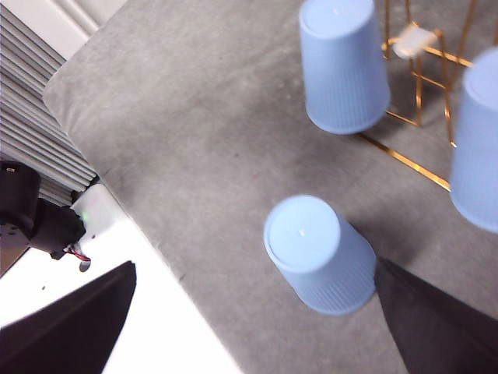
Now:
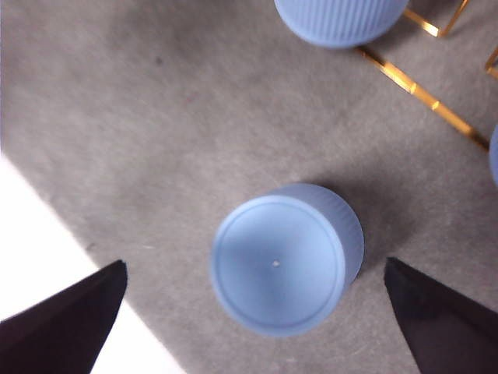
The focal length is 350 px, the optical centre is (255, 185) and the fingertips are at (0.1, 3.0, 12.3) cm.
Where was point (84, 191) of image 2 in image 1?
[182, 239]
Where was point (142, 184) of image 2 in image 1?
[221, 232]
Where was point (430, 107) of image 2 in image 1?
[417, 171]
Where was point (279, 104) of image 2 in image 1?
[314, 175]
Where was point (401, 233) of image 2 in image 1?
[404, 257]
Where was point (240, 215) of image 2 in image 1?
[280, 210]
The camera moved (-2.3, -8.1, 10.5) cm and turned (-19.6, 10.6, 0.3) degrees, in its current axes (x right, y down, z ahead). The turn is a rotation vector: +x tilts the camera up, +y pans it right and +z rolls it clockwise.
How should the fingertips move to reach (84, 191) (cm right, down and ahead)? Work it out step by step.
In image 1: (182, 239)
Lens distortion: small
With the camera's turn undone = (182, 239) rotated by (19.6, -10.6, -0.3) degrees = (110, 118)
Disparity in y = 118 − 191 = -73 px
Pixels from centre = 118 − 185 = -67 px
Depth = (focal length × move down − pixels from centre × move ahead) / disparity = (350 × (-8.1) − (-67) × 10.5) / (-73) = (-2835 − (-703.5)) / (-73) = -2131.5 / (-73) = 29.2 cm
Right of the camera = (x − centre x) × depth / focal length = (84 − 255) × 29.2 / 350 = -14.3 cm
Down from the camera = (y − centre y) × depth / focal length = (191 − 185) × 29.2 / 350 = 0.5 cm
From the fingertips = (right, down, depth) − fingertips = (-14.3, 0.5, 29.2) − (0.1, 3.0, 12.3) = (-14.4, -2.5, 16.9) cm
Would closing now pinch that exact spot? no
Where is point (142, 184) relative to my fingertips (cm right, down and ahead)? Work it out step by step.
In image 1: (221, 232)
Lens distortion: small
With the camera's turn undone = (221, 232) rotated by (19.6, -10.6, -0.3) degrees = (152, 110)
Disparity in y = 110 − 184 = -74 px
Pixels from centre = 110 − 185 = -75 px
Depth = (focal length × move down − pixels from centre × move ahead) / disparity = (350 × (-8.1) − (-75) × 10.5) / (-74) = (-2835 − (-787.5)) / (-74) = -2047.5 / (-74) = 27.7 cm
Right of the camera = (x − centre x) × depth / focal length = (142 − 255) × 27.7 / 350 = -8.9 cm
Down from the camera = (y − centre y) × depth / focal length = (184 − 185) × 27.7 / 350 = -0.1 cm
From the fingertips = (right, down, depth) − fingertips = (-8.9, -0.1, 27.7) − (0.1, 3.0, 12.3) = (-9.0, -3.1, 15.4) cm
Would closing now pinch that exact spot? no
